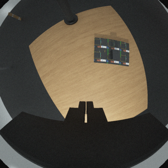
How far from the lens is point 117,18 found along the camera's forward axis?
0.281 m

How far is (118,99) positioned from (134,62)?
0.903 feet

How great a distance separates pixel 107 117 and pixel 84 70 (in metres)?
0.386

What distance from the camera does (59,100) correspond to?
0.460m

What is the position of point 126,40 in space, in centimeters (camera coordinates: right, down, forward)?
(26.5, -27.6, 32.2)

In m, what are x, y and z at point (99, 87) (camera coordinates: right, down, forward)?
(0.095, 0.019, 0.413)

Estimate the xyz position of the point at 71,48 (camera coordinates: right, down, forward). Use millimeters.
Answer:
(-74, -205, 367)

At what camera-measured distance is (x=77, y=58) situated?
1.247 feet

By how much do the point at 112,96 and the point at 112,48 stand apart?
291 millimetres

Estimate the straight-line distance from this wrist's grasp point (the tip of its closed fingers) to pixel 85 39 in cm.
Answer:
36.9

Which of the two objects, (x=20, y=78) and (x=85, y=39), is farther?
(x=20, y=78)

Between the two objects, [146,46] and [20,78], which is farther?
[20,78]

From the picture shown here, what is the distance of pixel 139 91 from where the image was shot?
1.308ft

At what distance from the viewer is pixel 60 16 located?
2.682 feet

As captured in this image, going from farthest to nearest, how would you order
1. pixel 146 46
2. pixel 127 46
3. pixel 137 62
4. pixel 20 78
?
pixel 20 78
pixel 146 46
pixel 137 62
pixel 127 46

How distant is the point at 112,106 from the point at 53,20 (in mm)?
1618

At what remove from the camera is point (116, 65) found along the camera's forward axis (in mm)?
372

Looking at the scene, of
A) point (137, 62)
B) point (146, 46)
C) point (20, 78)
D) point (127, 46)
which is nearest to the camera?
point (127, 46)

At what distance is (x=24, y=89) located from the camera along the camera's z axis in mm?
1265

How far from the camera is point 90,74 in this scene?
398 mm

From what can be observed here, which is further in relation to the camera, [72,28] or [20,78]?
[20,78]

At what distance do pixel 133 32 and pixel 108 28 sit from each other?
1.091 meters

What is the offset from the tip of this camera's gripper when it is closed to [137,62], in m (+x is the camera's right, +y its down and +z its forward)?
(0.349, -0.176, 0.230)

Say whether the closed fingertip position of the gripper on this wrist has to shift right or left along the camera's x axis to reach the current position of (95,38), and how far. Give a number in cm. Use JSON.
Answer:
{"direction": "right", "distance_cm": 5.9}

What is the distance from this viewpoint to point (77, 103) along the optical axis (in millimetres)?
452

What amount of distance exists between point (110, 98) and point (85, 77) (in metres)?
0.213
